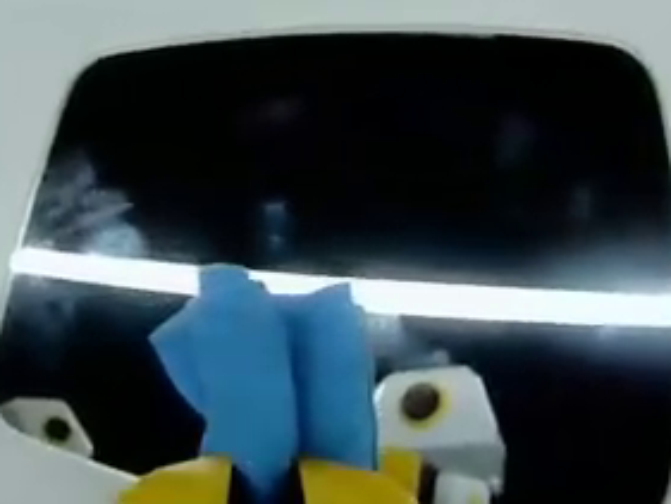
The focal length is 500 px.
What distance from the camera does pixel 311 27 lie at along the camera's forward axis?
173 millimetres

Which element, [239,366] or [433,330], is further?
[433,330]

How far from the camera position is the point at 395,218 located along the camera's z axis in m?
0.146

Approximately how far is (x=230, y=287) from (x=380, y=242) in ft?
0.163

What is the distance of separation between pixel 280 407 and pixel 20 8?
0.273m

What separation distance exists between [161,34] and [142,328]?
4.98 inches

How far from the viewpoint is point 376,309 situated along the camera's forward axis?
14.0 centimetres

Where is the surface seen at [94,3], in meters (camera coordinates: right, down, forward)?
(-0.117, -0.126, 0.209)

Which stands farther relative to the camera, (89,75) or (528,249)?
(89,75)

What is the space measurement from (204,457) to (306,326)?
38 mm

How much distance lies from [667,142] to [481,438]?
0.110 meters

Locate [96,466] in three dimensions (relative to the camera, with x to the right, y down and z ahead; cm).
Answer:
(-7.4, 7.2, 14.0)

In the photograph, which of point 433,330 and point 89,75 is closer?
point 433,330

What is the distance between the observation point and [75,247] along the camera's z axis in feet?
0.535

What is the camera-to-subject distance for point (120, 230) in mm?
161

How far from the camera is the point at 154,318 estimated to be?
0.491 feet

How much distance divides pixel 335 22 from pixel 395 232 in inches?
3.44

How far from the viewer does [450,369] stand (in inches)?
5.17

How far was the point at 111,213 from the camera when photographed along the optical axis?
0.164 m

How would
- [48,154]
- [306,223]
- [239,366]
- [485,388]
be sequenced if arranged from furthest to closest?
[48,154] > [306,223] > [485,388] > [239,366]

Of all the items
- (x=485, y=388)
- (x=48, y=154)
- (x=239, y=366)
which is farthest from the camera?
(x=48, y=154)

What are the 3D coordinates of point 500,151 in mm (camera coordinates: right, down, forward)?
(51, -30, 146)

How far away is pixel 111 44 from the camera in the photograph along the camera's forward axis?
197 millimetres
